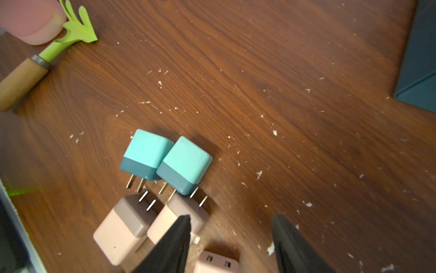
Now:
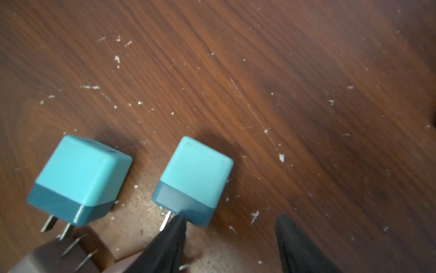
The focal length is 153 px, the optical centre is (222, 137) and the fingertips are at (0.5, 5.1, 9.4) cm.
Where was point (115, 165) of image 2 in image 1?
[166, 143]
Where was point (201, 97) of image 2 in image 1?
[215, 99]
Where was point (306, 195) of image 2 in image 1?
[295, 157]
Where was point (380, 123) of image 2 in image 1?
[348, 100]
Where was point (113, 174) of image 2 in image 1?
[165, 149]
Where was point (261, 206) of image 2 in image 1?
[263, 167]
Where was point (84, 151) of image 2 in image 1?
[148, 136]
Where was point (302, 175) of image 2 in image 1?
[291, 143]
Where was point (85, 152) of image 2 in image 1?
[149, 137]
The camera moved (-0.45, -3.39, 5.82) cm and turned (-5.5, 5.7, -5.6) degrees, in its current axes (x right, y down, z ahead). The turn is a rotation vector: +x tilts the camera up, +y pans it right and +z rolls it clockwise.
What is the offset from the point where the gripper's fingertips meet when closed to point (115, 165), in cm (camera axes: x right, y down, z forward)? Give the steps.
In image 1: (166, 143)
Lens distortion: small
Corrected for the turn = (166, 143) rotated by (5.5, -5.7, 5.6) degrees = (148, 122)
Parallax in y = 122 - 165 = -43 px
Pixels from centre = 122 - 137 = -15 px
Depth = (focal length · move down - pixels from centre · move ahead) / parallax = (153 · (-3.39) - (-15) · 5.82) / (-43) = (-518.67 - (-87.3)) / (-43) = -431.37 / (-43) = 10.0 cm
Right of the camera = (x - centre x) · depth / focal length = (115 - 222) · 10.0 / 153 = -7.0 cm
Down from the camera = (y - centre y) · depth / focal length = (165 - 137) · 10.0 / 153 = 1.8 cm
Offset = (right, down, depth) - fingertips = (-7.0, 1.8, 10.0) - (0.5, 5.1, 9.4) = (-7.5, -3.3, 0.6) cm
Between the fingers? no
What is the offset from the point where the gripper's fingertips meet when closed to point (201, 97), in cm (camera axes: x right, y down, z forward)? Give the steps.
In image 1: (215, 99)
Lens distortion: small, but non-square pixels can throw off triangulation
Depth ≈ 13.6 cm
Right of the camera ≈ -1.9 cm
Down from the camera ≈ -3.3 cm
Offset = (right, down, depth) - fingertips = (-1.9, -3.3, 13.6) - (0.5, 5.1, 9.4) = (-2.4, -8.4, 4.2) cm
Between the fingers? no
